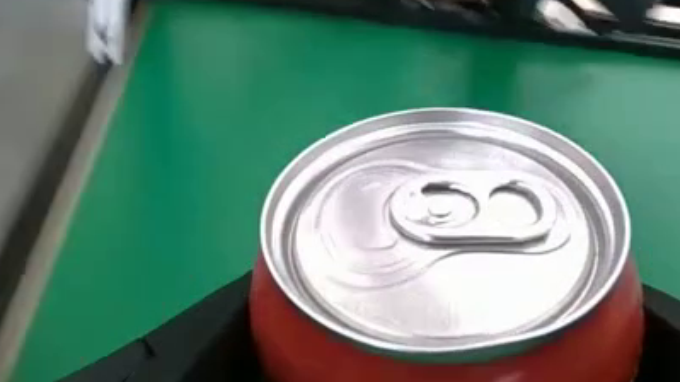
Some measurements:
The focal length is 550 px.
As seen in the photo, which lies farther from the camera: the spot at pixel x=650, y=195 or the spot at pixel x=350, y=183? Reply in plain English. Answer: For the spot at pixel x=650, y=195 versus the spot at pixel x=350, y=183, the deeper object is the spot at pixel x=650, y=195.
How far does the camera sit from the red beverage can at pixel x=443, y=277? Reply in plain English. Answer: The red beverage can at pixel x=443, y=277 has a depth from the camera of 7.5 centimetres.
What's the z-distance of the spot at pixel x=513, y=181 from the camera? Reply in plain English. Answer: From the lens, the spot at pixel x=513, y=181 is about 8.5 centimetres away.
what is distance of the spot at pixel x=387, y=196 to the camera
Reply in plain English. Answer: Measured from the camera, the spot at pixel x=387, y=196 is 8.6 centimetres away.
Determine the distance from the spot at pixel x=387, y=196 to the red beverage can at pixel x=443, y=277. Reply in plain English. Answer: The segment joining the spot at pixel x=387, y=196 and the red beverage can at pixel x=443, y=277 has a length of 1.7 centimetres.
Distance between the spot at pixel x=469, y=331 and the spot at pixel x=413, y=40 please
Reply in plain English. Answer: A string stretched from the spot at pixel x=469, y=331 to the spot at pixel x=413, y=40 would measure 50.3 centimetres.
